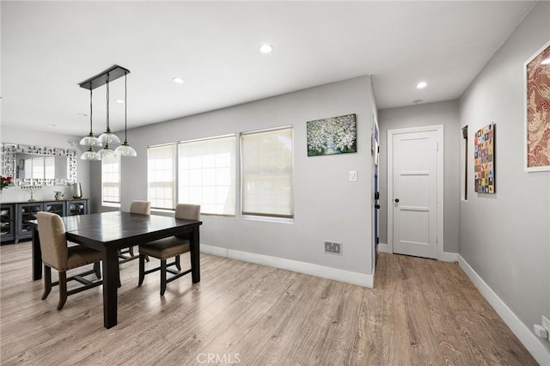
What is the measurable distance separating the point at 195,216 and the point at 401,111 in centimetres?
368

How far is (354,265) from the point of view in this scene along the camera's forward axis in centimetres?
275

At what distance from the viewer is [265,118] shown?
3393 millimetres

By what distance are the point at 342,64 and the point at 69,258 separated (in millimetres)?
3396

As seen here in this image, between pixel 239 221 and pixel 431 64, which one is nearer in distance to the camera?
pixel 431 64

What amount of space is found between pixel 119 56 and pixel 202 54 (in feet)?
2.70

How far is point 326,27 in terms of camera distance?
1.85 m

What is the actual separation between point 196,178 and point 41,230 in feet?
7.24

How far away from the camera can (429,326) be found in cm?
193

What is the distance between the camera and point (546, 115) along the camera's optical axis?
150 cm

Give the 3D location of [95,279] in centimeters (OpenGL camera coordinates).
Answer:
(-226, -122, -286)

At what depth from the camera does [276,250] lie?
10.9 ft

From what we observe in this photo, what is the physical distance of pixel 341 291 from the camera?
8.43 ft

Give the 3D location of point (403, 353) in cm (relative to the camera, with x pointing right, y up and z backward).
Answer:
(93, -123, -164)

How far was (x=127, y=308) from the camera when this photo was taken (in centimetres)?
222

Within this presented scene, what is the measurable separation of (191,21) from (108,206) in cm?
559

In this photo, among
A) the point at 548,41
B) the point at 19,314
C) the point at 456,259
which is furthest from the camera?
the point at 456,259

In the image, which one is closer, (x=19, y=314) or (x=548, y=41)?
(x=548, y=41)

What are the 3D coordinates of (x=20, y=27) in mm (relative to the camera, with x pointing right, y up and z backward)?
(-2037, 1240, -1812)

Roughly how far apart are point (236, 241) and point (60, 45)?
303cm

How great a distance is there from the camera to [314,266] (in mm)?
3010

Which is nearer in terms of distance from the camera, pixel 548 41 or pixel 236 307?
pixel 548 41

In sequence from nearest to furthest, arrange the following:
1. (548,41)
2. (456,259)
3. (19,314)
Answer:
(548,41), (19,314), (456,259)
